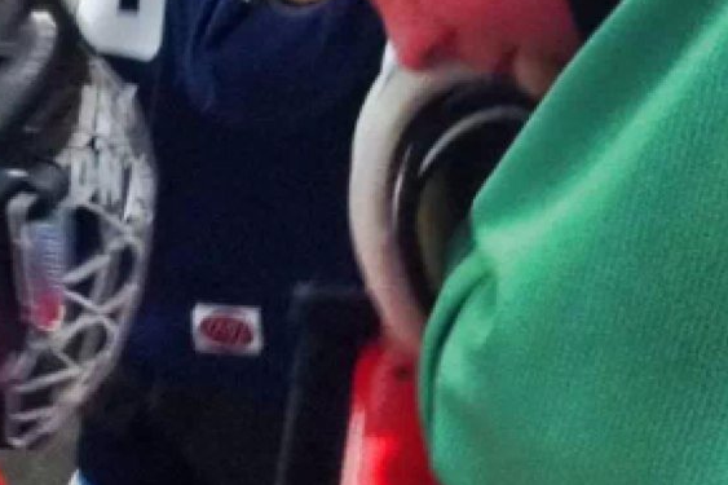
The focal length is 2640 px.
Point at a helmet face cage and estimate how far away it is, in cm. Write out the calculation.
Pixel: (80, 264)
Edges: (35, 442), (123, 87)
Size in the image = √((123 - 35)² + (442 - 87)²) = 366 px
Real size ≈ 16.7 cm
Distance from the camera = focal length · real size / size in the image = 2640 · 16.7 / 366 = 120.5 cm
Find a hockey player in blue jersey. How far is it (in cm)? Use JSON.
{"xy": [210, 232], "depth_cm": 160.2}
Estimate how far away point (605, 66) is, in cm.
98.9
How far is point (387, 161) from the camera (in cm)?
123.9
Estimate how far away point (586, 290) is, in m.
0.966
